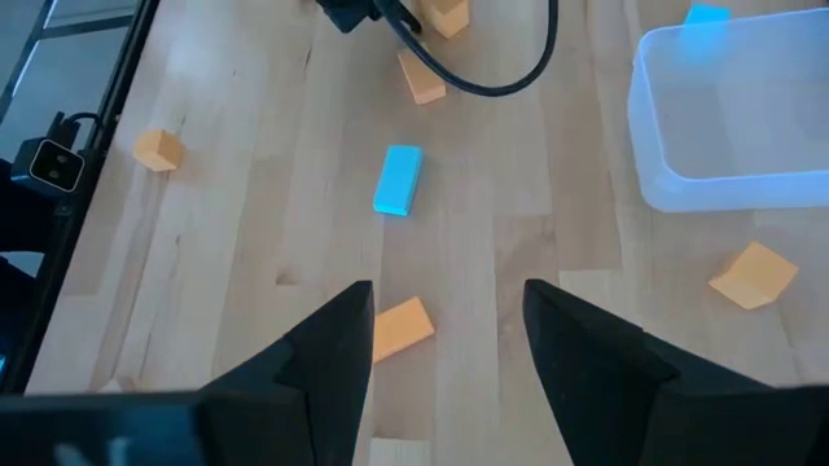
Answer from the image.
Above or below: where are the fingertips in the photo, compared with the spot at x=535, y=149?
The fingertips appear below the spot at x=535, y=149 in the photo.

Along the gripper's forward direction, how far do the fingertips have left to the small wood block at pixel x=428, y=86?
33.3 cm ahead.

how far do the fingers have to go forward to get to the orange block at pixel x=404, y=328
Approx. 18.0 cm.

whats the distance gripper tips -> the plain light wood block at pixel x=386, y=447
roughly 24.3 cm

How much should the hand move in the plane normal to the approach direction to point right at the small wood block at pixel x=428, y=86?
The gripper should go 0.2 cm right and 4.6 cm up.

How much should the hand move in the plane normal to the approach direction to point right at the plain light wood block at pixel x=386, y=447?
Move 3.1 cm left and 19.9 cm down.

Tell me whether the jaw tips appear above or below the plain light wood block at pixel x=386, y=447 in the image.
The jaw tips appear above the plain light wood block at pixel x=386, y=447 in the image.

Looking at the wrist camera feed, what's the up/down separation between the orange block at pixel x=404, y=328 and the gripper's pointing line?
Just 12.5 cm down.

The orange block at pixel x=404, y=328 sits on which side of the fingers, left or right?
That's left.

